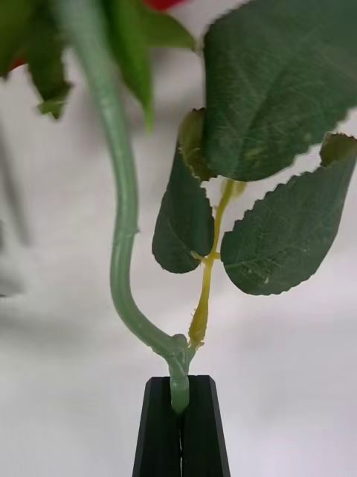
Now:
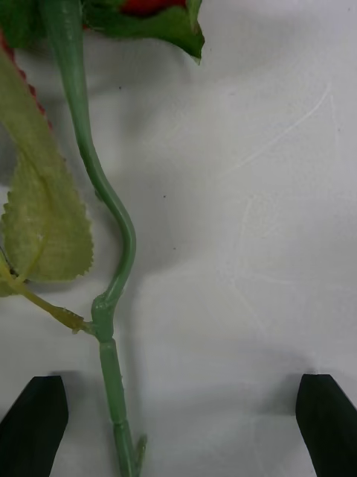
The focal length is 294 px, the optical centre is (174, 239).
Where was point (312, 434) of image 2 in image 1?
on the gripper
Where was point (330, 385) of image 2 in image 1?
on the gripper
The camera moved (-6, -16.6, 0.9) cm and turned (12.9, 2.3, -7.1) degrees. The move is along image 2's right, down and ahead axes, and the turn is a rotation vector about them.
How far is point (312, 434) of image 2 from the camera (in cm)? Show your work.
Same point in image 1: it moves with the camera, so can't triangulate
Estimated depth ≈ 8.5 cm
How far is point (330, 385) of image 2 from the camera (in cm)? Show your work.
Same point in image 1: it moves with the camera, so can't triangulate
Estimated depth ≈ 8.6 cm
